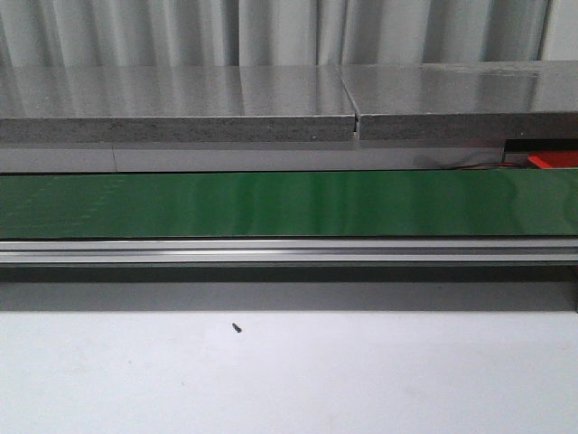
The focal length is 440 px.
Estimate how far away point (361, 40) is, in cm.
123.1
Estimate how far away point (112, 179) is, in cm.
48.5
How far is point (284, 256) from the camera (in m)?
0.369
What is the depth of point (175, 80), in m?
1.263
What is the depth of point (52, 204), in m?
0.428
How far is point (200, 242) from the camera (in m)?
0.366
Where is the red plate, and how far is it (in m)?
(543, 159), 0.653 m
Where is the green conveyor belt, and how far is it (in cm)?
(450, 202), 41.4 cm
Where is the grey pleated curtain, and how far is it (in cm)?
(34, 33), 127.3 cm
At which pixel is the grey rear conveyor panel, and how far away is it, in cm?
(173, 157), 68.9 cm
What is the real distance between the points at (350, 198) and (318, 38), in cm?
90.0
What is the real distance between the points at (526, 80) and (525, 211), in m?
1.032
